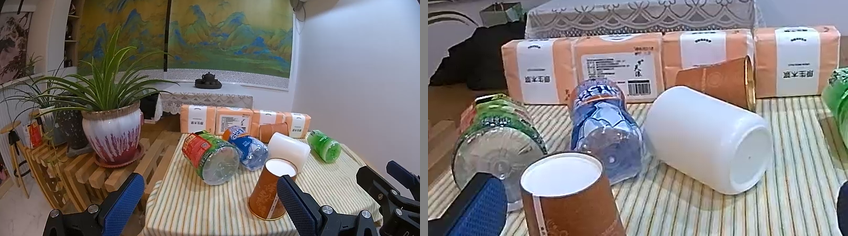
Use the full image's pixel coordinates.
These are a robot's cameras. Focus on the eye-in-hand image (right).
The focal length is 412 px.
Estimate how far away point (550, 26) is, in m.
1.248
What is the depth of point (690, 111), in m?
0.344
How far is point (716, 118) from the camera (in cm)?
32.7
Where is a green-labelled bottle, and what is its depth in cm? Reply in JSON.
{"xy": [498, 147], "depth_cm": 30.6}
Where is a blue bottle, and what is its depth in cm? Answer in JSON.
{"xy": [605, 131], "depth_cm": 33.8}
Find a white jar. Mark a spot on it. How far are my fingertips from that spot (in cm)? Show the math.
Where the fingertips would meet: at (674, 172), depth ≈ 12.9 cm
White jar: at (708, 138), depth ≈ 31.8 cm
Forward = object depth - fingertip depth = 31.8 - 12.9 = 18.9 cm
Right of the fingertips ≈ 2.8 cm
Down from the fingertips ≈ 2.5 cm
Straight-line distance = √(forward² + right² + down²) = √(18.9² + 2.8² + 2.5²) = 19.3 cm
